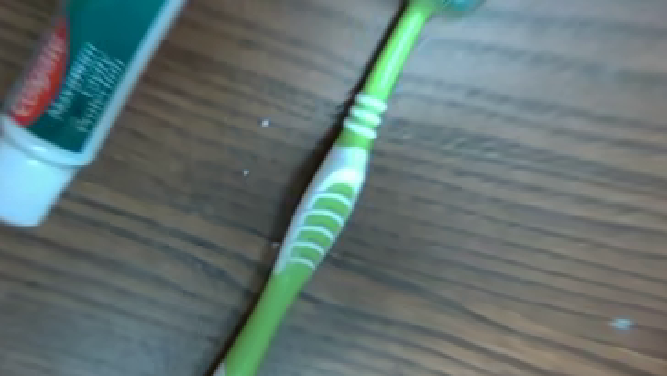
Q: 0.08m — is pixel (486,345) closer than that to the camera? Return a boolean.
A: False
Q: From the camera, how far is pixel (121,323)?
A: Approx. 0.166m.
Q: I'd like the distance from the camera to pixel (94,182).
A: Approx. 0.155m.
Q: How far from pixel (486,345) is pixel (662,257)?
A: Approx. 0.059m.
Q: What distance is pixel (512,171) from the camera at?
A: Approx. 0.164m.
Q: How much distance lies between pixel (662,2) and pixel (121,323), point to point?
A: Approx. 0.169m.
